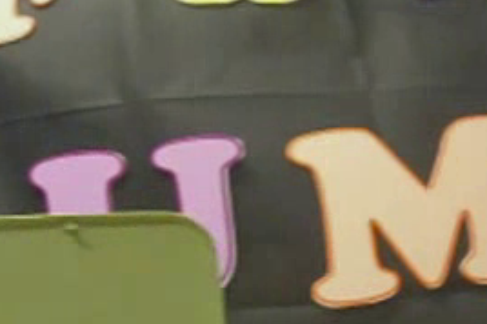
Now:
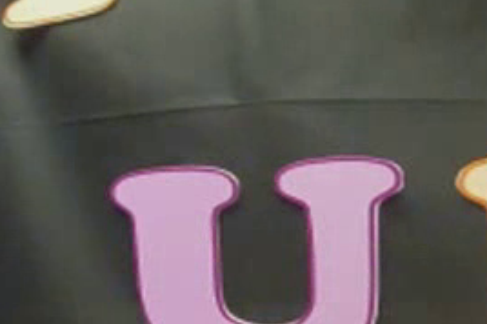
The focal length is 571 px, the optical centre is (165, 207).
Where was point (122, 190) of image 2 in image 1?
[38, 172]
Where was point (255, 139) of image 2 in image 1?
[136, 128]
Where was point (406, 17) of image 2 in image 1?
[251, 34]
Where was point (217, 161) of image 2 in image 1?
[109, 145]
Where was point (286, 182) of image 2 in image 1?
[159, 158]
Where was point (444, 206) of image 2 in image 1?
[279, 170]
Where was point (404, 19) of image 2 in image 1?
[250, 36]
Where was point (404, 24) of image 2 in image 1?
[250, 40]
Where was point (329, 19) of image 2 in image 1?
[193, 38]
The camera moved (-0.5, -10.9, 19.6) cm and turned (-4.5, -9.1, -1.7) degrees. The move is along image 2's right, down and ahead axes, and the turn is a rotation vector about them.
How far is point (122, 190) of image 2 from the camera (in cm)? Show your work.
In image 1: (38, 172)
Lens distortion: too large to triangulate
Depth by eye ~ 66.6 cm
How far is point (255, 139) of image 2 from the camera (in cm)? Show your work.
In image 1: (136, 128)
Lens distortion: too large to triangulate
Depth by eye ~ 61.9 cm
